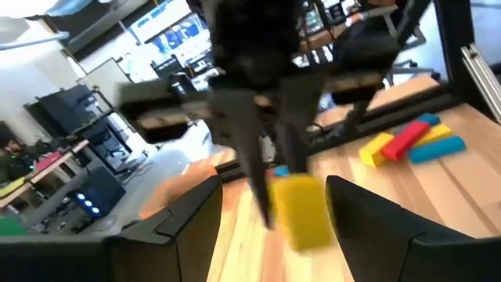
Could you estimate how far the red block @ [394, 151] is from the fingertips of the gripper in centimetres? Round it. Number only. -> 39
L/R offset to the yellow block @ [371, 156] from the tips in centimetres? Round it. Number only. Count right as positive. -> 20
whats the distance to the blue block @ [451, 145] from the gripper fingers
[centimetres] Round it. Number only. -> 41
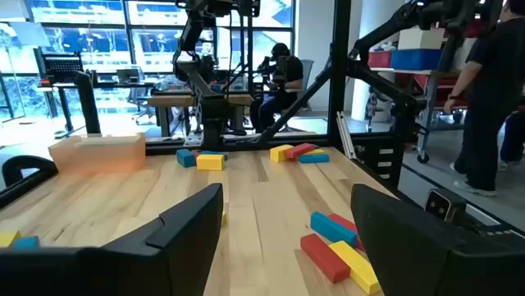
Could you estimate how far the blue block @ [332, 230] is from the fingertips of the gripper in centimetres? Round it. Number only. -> 29
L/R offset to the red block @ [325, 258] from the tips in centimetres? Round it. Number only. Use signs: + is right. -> 6
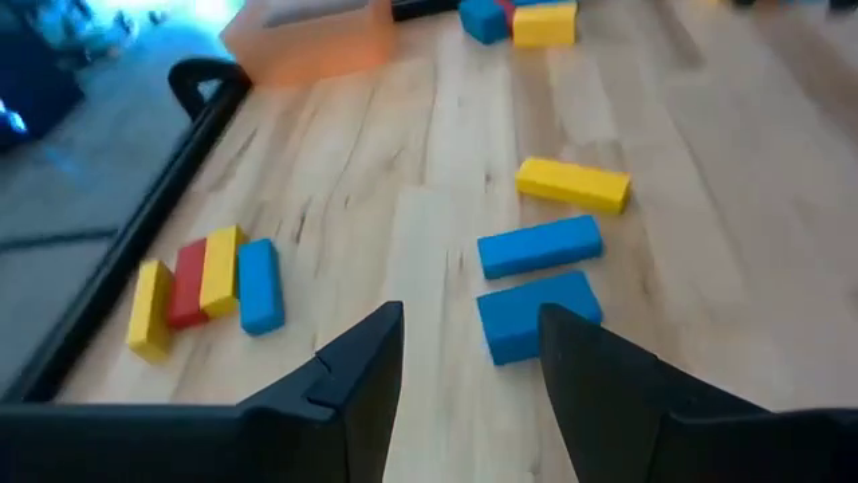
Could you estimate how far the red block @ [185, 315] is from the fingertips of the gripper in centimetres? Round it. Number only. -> 27
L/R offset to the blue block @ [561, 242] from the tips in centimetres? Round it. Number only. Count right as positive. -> 7
